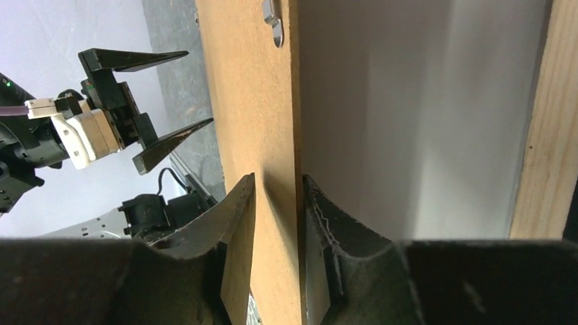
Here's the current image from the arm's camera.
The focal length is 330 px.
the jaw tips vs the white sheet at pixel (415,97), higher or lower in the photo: Lower.
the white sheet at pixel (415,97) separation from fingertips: 0.081 m.
